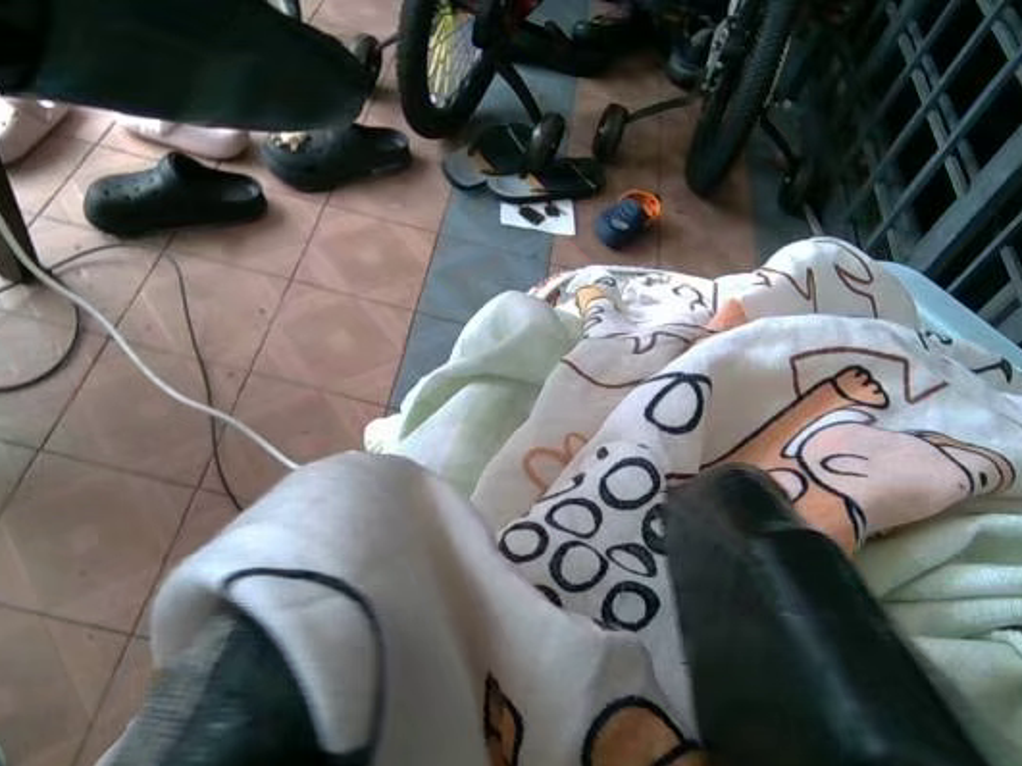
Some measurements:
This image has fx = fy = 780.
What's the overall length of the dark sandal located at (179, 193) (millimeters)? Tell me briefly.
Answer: Roughly 246 millimetres.
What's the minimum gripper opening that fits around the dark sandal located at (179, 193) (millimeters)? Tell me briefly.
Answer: Roughly 102 millimetres.
